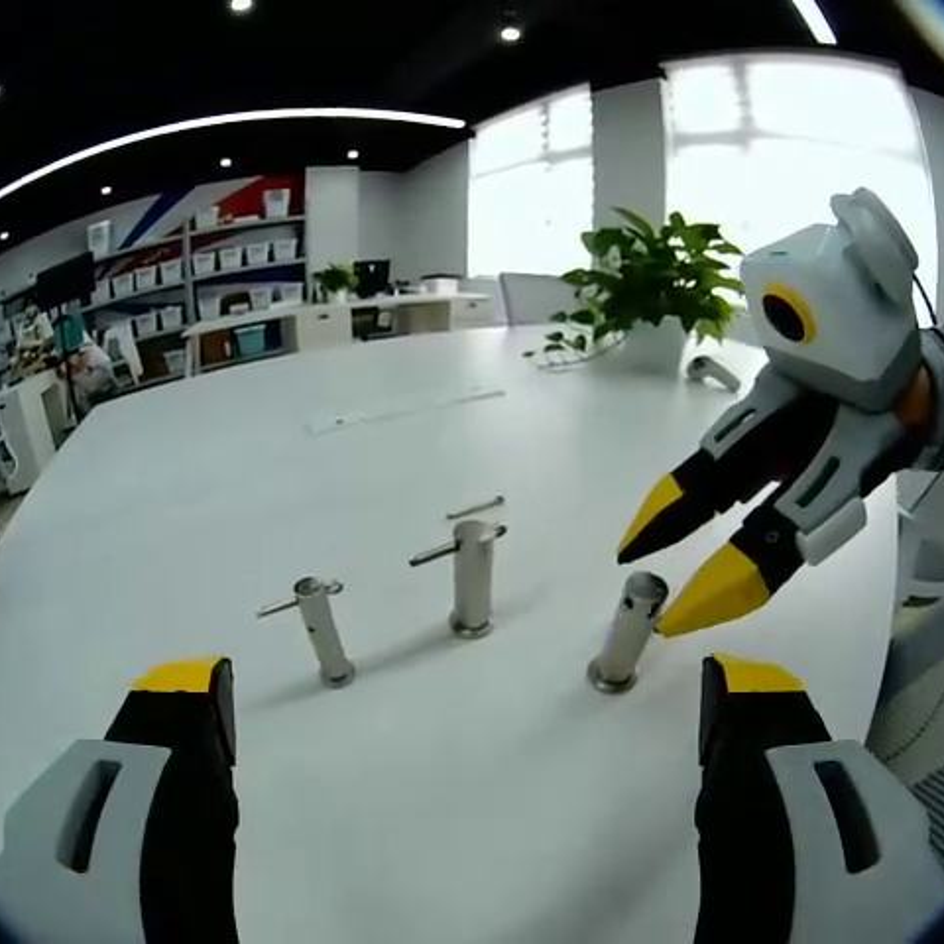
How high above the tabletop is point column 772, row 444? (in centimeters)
12.0 cm.

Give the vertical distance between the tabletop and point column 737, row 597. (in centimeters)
7.6 cm.

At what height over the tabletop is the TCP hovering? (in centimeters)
7.1 cm.

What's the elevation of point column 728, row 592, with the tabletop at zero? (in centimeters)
7.7 cm.

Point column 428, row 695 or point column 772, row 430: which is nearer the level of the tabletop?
Point column 428, row 695.

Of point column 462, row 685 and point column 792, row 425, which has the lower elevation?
Point column 462, row 685.

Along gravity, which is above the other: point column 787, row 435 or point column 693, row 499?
Point column 787, row 435.

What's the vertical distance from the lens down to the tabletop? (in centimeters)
17.8 cm.

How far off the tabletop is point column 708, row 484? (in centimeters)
9.5 cm.

